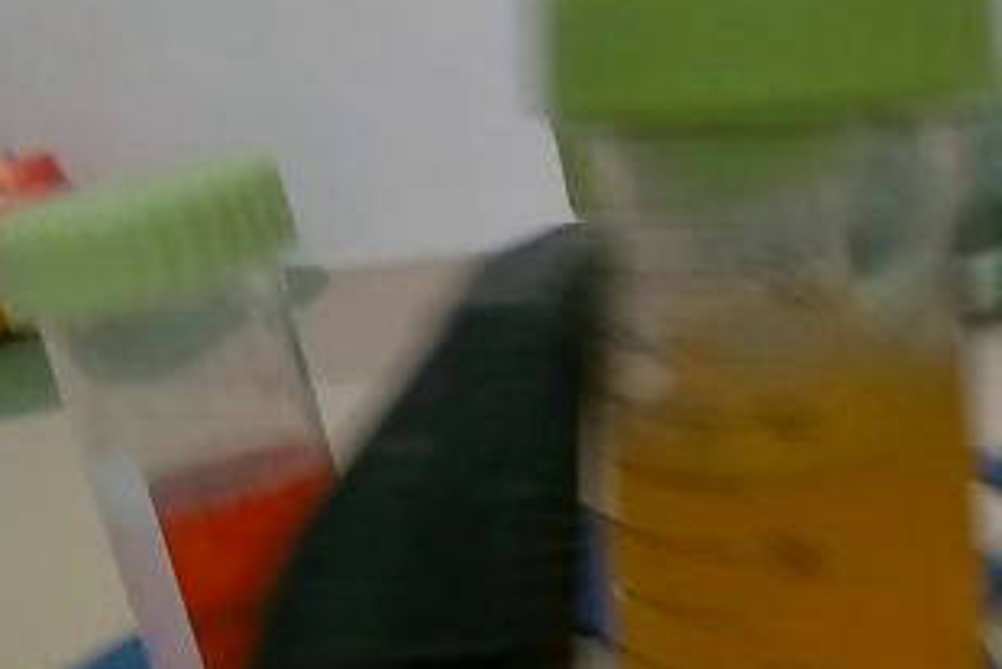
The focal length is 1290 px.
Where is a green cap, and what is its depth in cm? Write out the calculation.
Pixel: (774, 24)
Edge pixels: (544, 42), (998, 15)
Span in pixels = sqrt((998 - 544)^2 + (42 - 15)^2) = 455 px
True span: about 3.2 cm
Distance = focal length * true span / span in pixels = 1290 * 3.2 / 455 = 9.1 cm
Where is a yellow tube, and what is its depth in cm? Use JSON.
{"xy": [793, 638], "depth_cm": 8.9}
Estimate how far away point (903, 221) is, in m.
0.088
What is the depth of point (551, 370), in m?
0.078
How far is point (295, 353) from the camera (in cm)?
15.6
